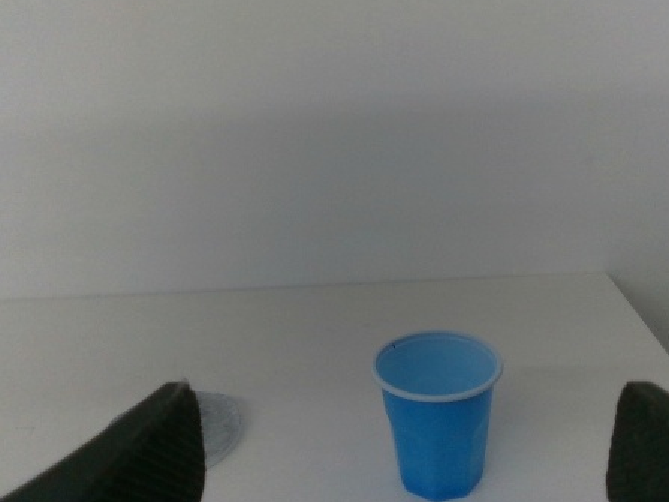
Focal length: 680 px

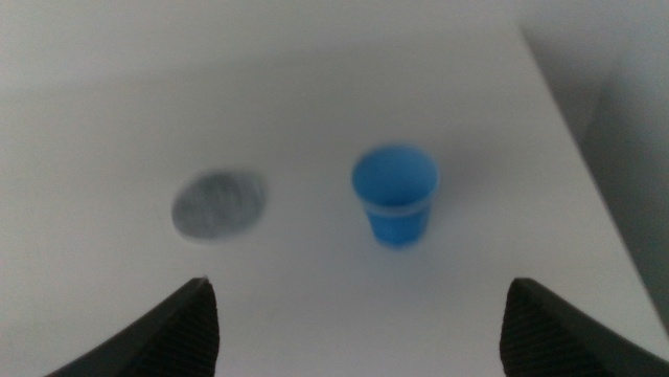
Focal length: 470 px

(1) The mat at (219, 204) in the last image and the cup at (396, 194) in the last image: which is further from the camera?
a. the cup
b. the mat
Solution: b
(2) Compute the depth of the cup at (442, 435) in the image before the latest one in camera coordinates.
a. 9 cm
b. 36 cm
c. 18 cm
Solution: b
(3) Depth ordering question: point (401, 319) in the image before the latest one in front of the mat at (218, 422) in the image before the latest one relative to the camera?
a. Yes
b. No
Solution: b
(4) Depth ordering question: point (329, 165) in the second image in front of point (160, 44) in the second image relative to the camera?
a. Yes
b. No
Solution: a
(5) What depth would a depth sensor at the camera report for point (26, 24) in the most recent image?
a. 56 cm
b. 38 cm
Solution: a
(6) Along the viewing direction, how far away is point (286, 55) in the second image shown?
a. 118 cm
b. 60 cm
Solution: b
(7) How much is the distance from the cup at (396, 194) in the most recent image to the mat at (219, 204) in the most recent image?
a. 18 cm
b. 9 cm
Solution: a
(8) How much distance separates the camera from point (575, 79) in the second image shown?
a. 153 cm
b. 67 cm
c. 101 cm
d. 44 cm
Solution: b
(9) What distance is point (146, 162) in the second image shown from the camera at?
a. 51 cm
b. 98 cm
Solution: a
